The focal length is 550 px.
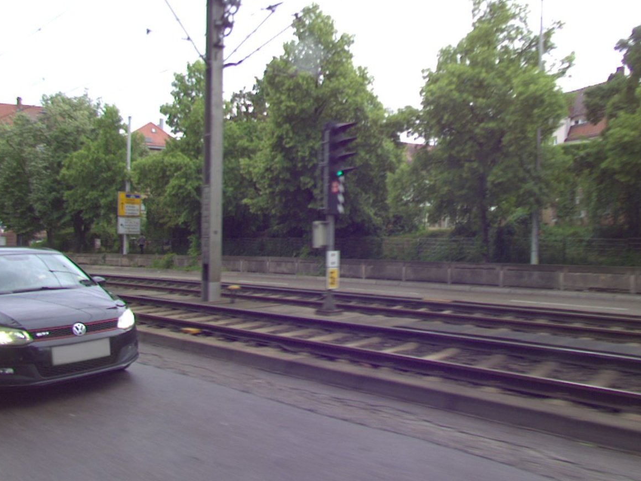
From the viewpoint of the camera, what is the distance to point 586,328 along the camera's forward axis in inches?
363

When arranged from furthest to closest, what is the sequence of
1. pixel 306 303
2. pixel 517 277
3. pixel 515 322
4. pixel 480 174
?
pixel 480 174 → pixel 517 277 → pixel 306 303 → pixel 515 322

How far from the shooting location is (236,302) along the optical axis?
43.1 feet

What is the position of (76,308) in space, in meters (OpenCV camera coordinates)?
(-2.94, 0.80, 6.89)

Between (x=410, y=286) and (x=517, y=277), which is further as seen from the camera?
(x=410, y=286)

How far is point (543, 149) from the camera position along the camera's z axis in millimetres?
19868

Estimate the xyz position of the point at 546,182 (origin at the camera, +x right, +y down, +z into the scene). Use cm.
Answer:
(951, -238, 2273)

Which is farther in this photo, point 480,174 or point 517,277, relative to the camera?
point 480,174

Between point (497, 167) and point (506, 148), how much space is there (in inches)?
107

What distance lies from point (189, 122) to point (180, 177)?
3973 mm

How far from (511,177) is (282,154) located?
1177cm

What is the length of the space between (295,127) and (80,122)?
25434mm

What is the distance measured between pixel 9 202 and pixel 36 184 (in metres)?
6.44

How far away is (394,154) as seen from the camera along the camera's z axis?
2649 cm

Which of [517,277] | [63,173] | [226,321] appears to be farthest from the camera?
[63,173]

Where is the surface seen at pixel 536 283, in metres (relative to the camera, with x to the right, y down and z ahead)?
(7.25, 1.39, 18.17)

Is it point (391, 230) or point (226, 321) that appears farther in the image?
point (391, 230)

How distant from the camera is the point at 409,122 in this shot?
21502 mm

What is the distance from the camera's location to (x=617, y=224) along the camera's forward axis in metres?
26.2

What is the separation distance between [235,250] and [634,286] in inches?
1200

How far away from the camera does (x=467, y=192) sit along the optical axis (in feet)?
67.0

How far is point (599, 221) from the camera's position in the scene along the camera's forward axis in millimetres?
22939

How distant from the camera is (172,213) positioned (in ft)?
113
